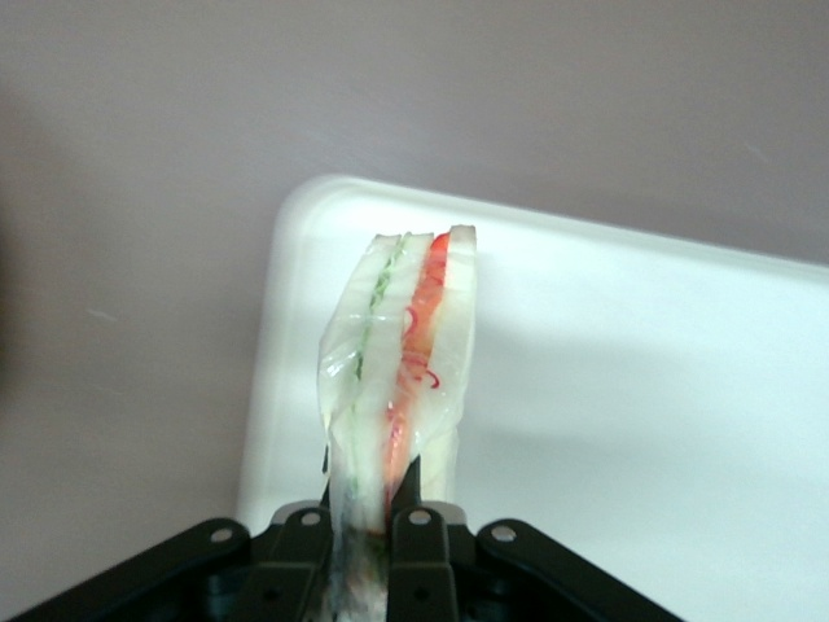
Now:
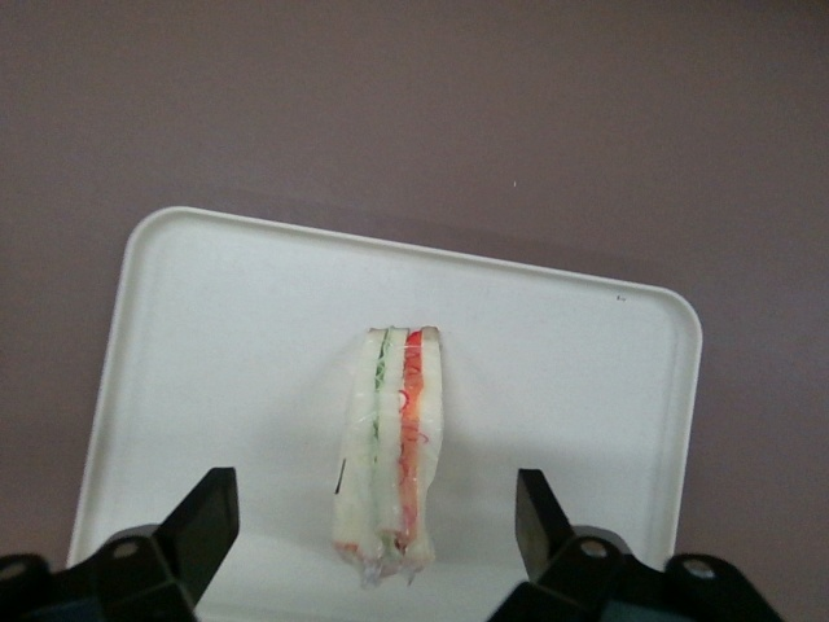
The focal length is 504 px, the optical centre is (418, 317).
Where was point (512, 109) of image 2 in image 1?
[756, 44]
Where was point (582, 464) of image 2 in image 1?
[788, 482]
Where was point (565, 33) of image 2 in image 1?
out of view
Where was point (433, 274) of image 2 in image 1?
[637, 261]
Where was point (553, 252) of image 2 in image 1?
[785, 236]
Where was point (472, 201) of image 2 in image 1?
[691, 170]
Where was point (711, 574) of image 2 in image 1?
on the gripper
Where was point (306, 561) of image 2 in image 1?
hidden
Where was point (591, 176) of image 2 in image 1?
out of view
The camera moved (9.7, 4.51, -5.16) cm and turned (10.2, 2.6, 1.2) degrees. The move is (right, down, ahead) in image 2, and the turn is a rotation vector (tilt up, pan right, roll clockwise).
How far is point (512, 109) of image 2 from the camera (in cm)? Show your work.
Same point in image 1: (756, 44)
Lens distortion: small
Corrected for the turn = (756, 44) rotated by (-10.2, -2.6, -1.2) degrees = (696, 151)
Parallax in x = 696 - 512 = 184 px
Pixels from centre = 696 - 418 = 278 px
Depth = (focal length × move right - pixels from centre × move ahead) / parallax = (504 × 9.7 - 278 × (-5.16)) / 184 = (4888.8 - (-1434.48)) / 184 = 6323.28 / 184 = 34.4 cm
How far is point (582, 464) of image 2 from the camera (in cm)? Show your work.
Same point in image 1: (788, 482)
Lens distortion: small
Corrected for the turn = (788, 482) rotated by (-10.2, -2.6, -1.2) degrees = (785, 573)
Parallax in x = 785 - 582 = 203 px
Pixels from centre = 785 - 418 = 367 px
Depth = (focal length × move right - pixels from centre × move ahead) / parallax = (504 × 9.7 - 367 × (-5.16)) / 203 = (4888.8 - (-1893.72)) / 203 = 6782.52 / 203 = 33.4 cm
